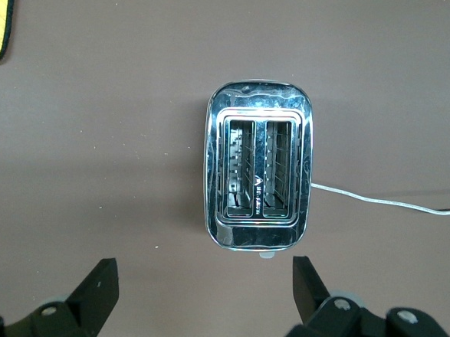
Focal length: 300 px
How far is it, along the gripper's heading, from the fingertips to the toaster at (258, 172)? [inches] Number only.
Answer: 10.4
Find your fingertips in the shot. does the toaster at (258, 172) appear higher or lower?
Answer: higher
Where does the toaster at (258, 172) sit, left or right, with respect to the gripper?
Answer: right
